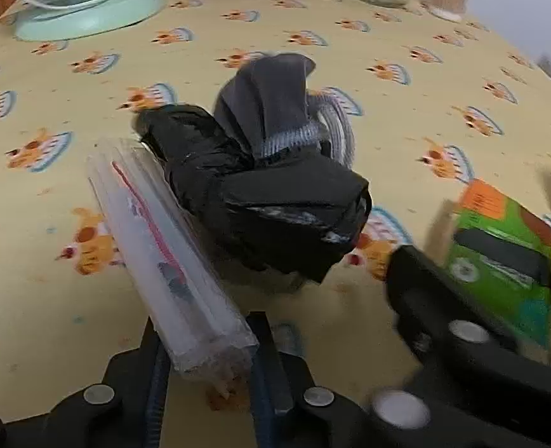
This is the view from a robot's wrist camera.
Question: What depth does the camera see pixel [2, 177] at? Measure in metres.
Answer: 0.171 metres

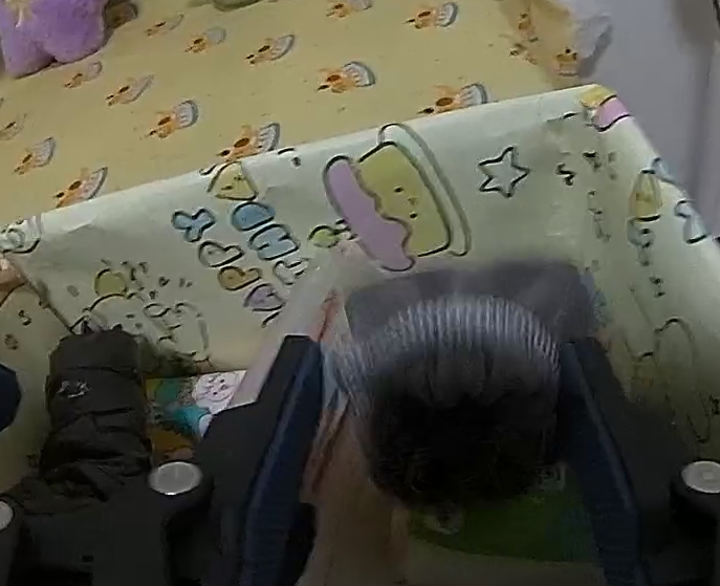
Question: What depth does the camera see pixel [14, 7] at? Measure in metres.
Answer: 0.496 metres

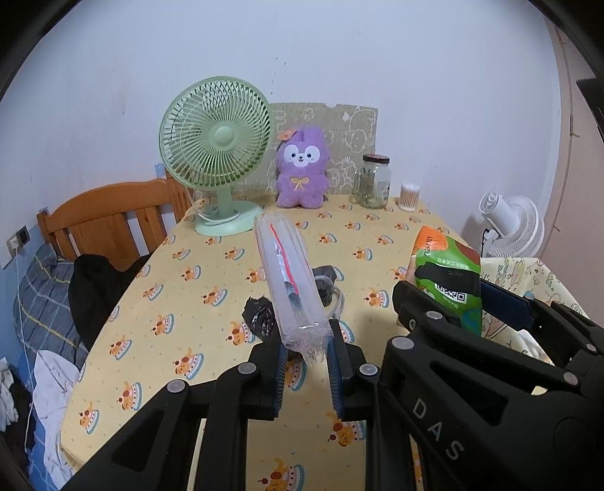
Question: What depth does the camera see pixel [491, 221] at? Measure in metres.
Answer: 0.594 metres

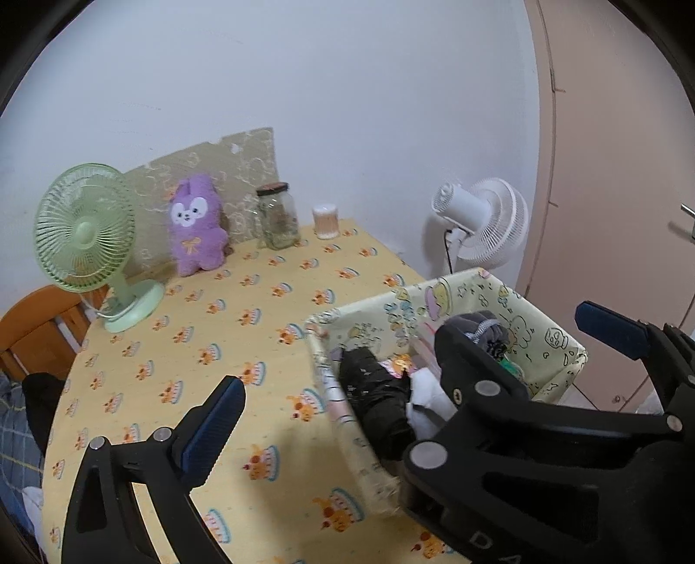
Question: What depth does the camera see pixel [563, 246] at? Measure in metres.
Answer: 0.853 metres

